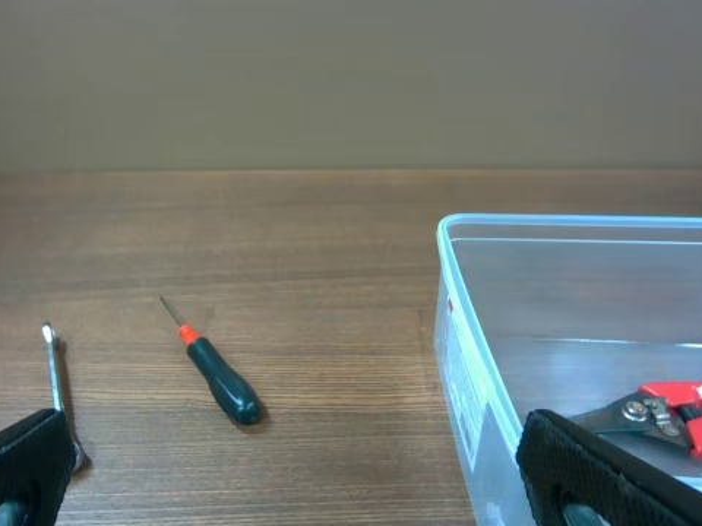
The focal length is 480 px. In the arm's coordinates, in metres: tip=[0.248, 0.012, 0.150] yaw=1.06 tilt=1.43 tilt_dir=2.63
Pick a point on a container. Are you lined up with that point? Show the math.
Container: pixel (595, 306)
Going straight down, the gripper lands: below the image
Offset right in the image ≈ 0.204 m
Offset up in the image ≈ 0.196 m
Image right, in the arm's axes = (cos(yaw), sin(yaw)) = (cos(1.06), sin(1.06)) = (0.489, 0.872)
Image up, in the arm's axes = (-sin(yaw), cos(yaw)) = (-0.872, 0.489)
Move = offset right * image right + offset up * image up = 0.204 * (0.489, 0.872) + 0.196 * (-0.872, 0.489) = (-0.071, 0.274) m
Target = tip + move = (0.248, 0.012) + (-0.071, 0.274) = (0.177, 0.286) m
Distance to move = sqrt((-0.071)^2 + 0.274^2) = 0.283 m
Lined up (within 0.02 m)? 0.283 >= 0.02, so no
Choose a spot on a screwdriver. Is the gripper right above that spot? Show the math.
Screwdriver: pixel (237, 401)
Going straight down, the gripper lands: below the image
Offset right in the image ≈ -0.039 m
Offset up in the image ≈ 0.134 m
Image right, in the arm's axes = (cos(yaw), sin(yaw)) = (cos(1.06), sin(1.06)) = (0.489, 0.872)
Image up, in the arm's axes = (-sin(yaw), cos(yaw)) = (-0.872, 0.489)
Move = offset right * image right + offset up * image up = -0.039 * (0.489, 0.872) + 0.134 * (-0.872, 0.489) = (-0.136, 0.032) m
Target = tip + move = (0.248, 0.012) + (-0.136, 0.032) = (0.112, 0.044) m
Distance to move = sqrt((-0.136)^2 + 0.032^2) = 0.140 m
Lined up (within 0.02 m)? 0.140 >= 0.02, so no
